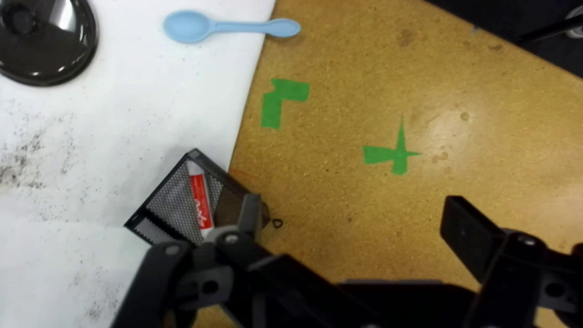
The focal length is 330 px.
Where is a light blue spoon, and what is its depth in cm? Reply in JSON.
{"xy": [189, 26], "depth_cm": 35.8}
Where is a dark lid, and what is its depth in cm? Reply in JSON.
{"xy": [47, 26], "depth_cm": 33.5}
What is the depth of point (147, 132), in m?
0.375
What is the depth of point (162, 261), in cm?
10.1
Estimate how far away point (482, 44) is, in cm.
40.9
